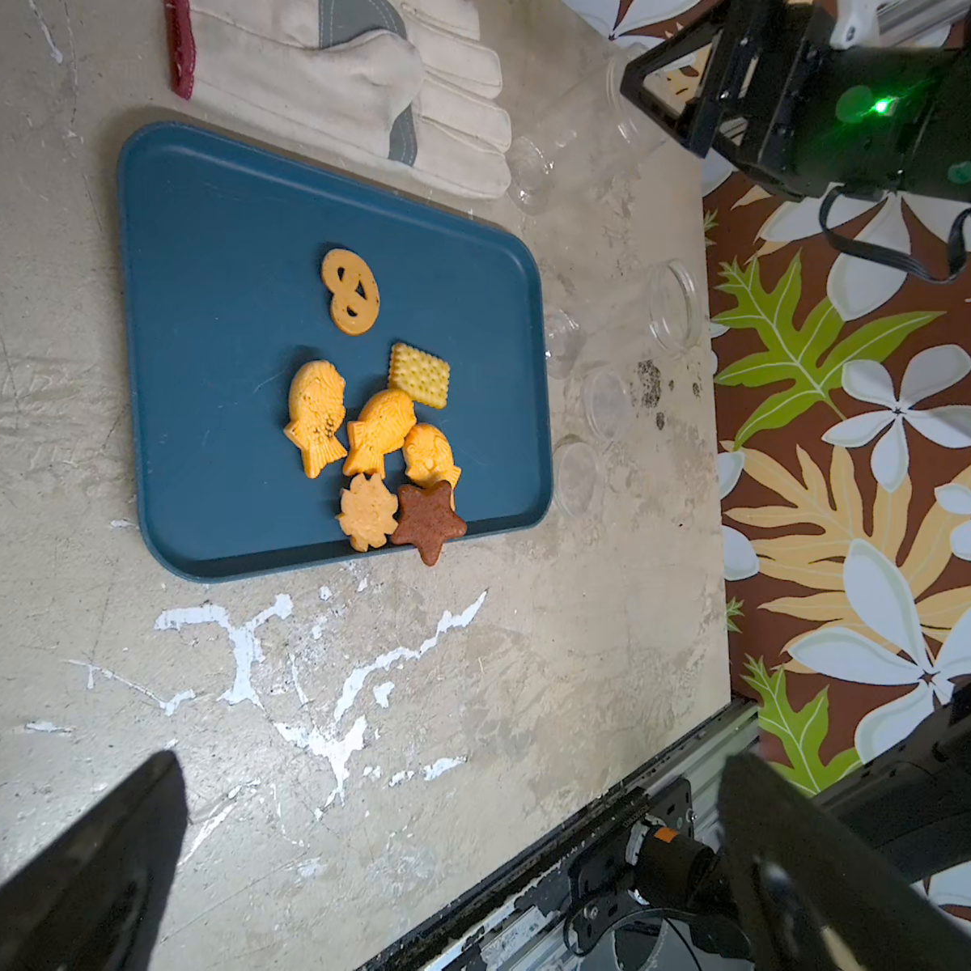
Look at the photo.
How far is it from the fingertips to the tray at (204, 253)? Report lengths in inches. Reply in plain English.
Roughly 11.3 in.
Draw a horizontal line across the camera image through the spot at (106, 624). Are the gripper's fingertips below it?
Yes.
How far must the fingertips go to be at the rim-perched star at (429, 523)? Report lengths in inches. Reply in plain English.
That's about 10.2 in.
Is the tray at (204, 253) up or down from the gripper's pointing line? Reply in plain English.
Shift up.
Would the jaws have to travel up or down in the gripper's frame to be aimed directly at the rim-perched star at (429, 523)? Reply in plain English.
Move down.
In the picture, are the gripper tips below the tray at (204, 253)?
Yes.
